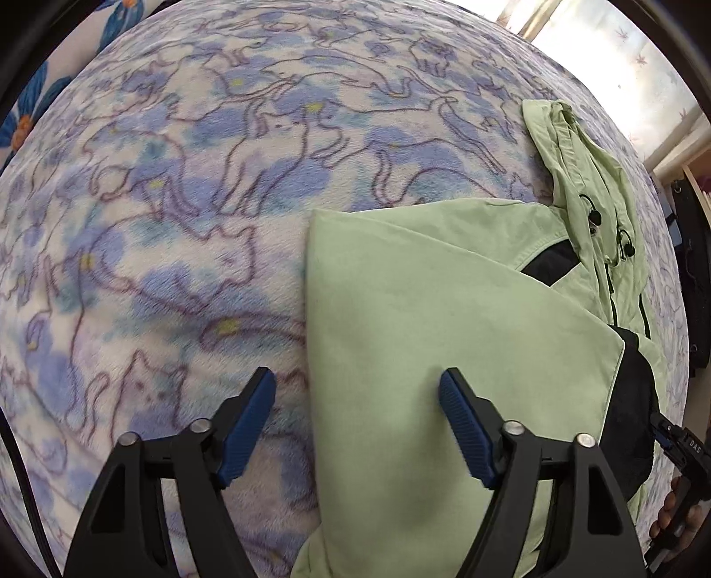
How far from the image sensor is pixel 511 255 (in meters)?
0.16

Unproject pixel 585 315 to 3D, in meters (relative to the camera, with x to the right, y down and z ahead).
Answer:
(0.173, 0.010, 0.151)

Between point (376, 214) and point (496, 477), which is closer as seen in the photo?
point (496, 477)

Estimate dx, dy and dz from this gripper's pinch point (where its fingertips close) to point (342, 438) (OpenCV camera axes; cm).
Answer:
(-0.5, 2.4, -2.2)

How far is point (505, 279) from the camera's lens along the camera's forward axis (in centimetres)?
14.8

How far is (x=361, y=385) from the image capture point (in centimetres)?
11.5

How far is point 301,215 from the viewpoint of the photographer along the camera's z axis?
153 mm

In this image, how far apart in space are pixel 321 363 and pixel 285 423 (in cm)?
3.7

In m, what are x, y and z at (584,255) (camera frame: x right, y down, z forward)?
(0.205, -0.041, 0.177)

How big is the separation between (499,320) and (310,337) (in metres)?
0.10

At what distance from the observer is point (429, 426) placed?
115 mm

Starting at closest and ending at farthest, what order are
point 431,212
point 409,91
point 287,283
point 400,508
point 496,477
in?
point 496,477
point 400,508
point 287,283
point 431,212
point 409,91

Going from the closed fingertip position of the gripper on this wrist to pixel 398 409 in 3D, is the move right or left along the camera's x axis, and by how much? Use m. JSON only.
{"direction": "right", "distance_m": 0.020}

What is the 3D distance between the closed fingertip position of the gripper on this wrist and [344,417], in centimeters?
2.5

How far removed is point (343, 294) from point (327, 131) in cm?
13.1

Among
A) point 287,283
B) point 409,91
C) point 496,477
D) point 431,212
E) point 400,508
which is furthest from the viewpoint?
point 409,91

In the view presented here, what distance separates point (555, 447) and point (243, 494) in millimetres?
137

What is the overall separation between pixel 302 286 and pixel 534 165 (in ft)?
0.86

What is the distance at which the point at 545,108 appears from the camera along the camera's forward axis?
233 millimetres

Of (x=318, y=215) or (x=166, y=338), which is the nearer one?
(x=166, y=338)

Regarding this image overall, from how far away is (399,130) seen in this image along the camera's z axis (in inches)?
7.33

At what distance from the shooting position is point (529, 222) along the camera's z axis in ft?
0.58

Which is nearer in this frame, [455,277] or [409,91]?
[455,277]

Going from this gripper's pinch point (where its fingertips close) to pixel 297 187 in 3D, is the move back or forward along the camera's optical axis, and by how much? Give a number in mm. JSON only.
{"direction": "forward", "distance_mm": 27}

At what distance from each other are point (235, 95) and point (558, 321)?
300mm

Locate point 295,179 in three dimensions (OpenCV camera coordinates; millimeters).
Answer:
(-37, -77, 159)

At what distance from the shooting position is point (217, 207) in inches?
5.68
